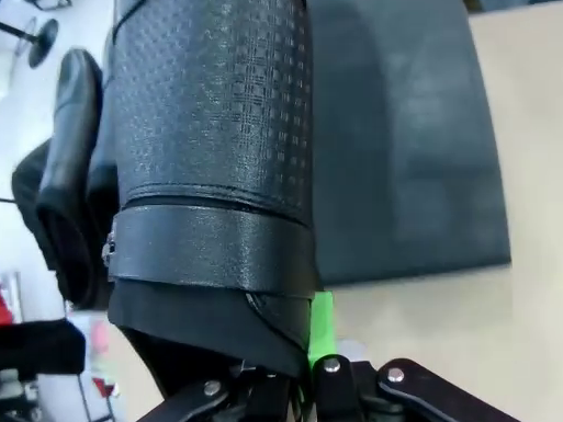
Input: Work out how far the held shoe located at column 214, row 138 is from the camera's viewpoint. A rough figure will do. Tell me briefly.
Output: The held shoe located at column 214, row 138 sits about 11 cm away.
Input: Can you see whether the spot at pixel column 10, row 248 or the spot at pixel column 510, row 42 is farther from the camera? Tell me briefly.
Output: The spot at pixel column 10, row 248 sits farther back.
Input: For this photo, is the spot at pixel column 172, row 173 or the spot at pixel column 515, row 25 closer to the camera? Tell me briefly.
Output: The spot at pixel column 172, row 173, by the look of it.
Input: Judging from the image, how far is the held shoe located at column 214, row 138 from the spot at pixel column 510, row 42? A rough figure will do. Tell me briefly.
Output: It's about 37 cm.
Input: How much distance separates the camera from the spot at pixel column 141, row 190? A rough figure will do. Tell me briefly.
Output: Close to 11 cm.
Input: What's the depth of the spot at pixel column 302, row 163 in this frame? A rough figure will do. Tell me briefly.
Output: I'd say 12 cm.
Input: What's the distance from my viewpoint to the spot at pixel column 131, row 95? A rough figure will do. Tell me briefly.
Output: Roughly 12 cm.
